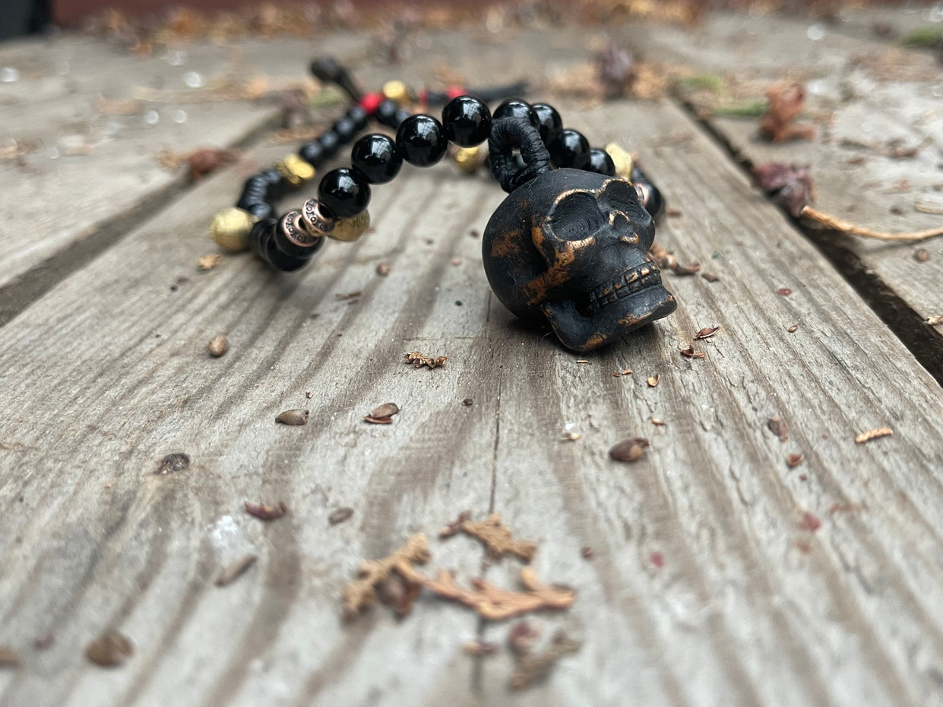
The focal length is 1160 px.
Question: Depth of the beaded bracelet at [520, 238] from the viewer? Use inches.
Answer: 6.1 in.

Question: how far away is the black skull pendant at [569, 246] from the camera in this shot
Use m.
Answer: 0.152 m.

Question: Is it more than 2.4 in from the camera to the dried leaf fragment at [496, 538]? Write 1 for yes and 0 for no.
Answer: 1

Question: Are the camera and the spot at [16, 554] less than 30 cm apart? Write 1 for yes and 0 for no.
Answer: 1

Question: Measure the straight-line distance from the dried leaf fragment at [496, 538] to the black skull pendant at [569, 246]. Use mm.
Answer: 43 mm.

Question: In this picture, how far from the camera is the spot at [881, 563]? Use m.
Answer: 0.120 m.

